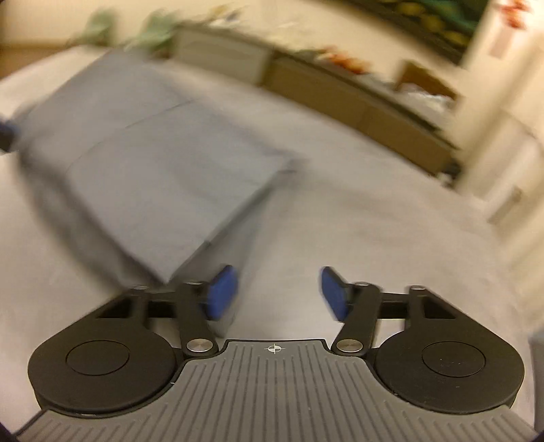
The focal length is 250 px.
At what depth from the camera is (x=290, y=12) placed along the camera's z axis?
47.03 inches

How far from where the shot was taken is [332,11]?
114.4 centimetres

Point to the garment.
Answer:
[153, 163]

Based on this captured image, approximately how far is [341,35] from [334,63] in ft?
0.98

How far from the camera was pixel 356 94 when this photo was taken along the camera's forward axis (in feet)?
3.90

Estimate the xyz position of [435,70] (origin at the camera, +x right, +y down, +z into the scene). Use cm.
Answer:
(104.6, -100.5, 122.4)

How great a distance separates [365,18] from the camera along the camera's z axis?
3.704 feet

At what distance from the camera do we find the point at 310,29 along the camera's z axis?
4.105 feet

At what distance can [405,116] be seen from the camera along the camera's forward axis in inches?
47.48

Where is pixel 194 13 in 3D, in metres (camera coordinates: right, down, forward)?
(-0.572, -1.443, 1.249)

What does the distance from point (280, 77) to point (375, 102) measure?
1.736ft

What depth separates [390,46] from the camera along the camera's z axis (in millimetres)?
1216

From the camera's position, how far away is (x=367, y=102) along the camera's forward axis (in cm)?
120.0

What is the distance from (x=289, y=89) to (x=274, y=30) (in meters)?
0.51

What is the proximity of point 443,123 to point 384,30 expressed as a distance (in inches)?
27.52
